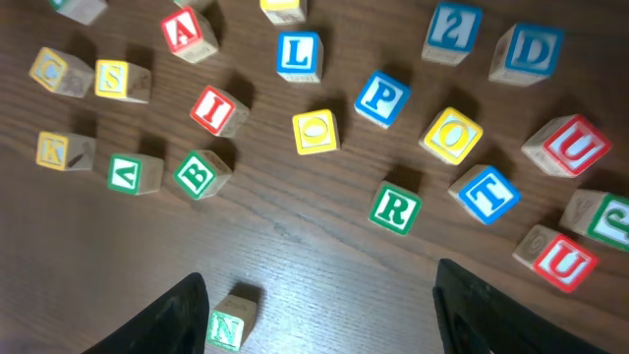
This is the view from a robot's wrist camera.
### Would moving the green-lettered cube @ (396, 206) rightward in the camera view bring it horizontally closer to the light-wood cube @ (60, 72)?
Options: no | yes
no

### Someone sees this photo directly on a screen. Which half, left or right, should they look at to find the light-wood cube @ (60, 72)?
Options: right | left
left

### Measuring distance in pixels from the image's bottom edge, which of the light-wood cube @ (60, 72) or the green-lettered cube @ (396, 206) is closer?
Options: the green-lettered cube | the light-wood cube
the green-lettered cube

